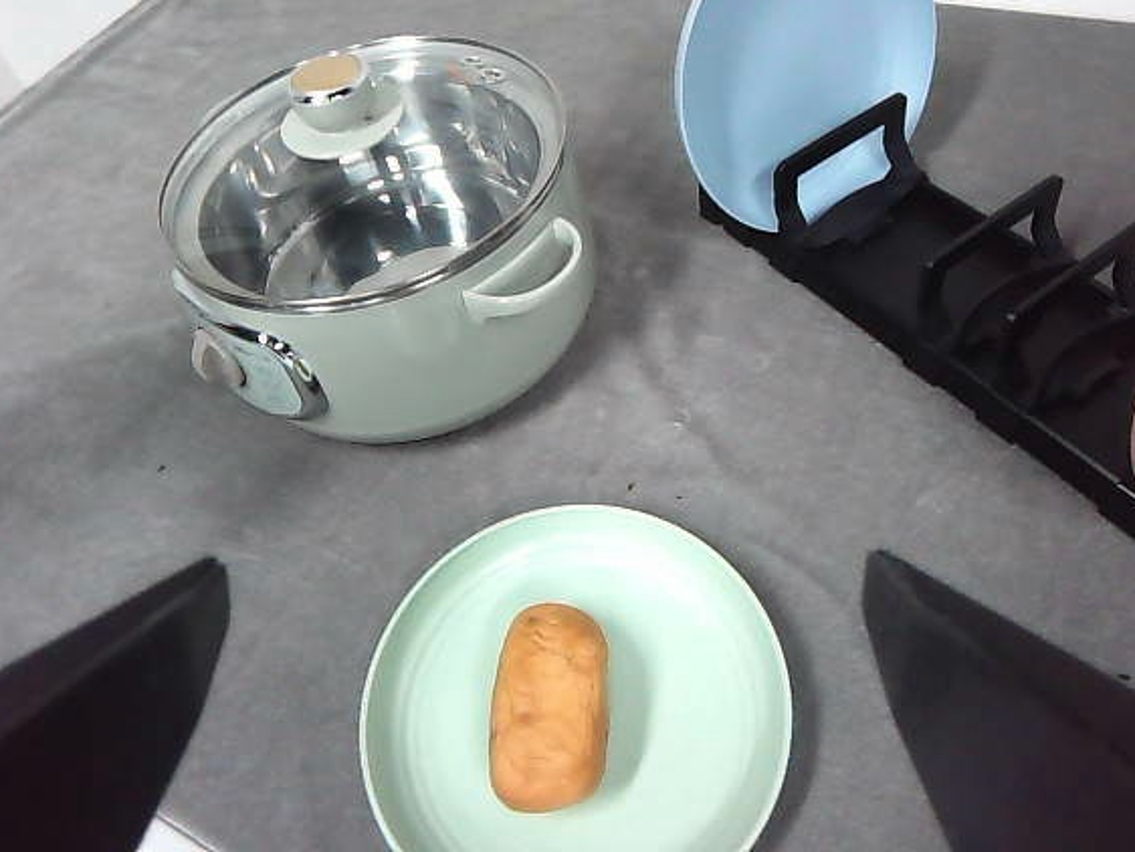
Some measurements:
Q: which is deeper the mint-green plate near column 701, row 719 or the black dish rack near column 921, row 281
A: The black dish rack
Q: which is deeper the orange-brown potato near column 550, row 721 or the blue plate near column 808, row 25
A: The blue plate
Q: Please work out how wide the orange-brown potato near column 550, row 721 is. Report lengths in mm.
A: 50 millimeters
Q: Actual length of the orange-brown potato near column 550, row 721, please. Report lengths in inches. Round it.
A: 3 inches
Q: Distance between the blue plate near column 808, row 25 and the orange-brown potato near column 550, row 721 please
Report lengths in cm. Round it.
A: 44 centimeters
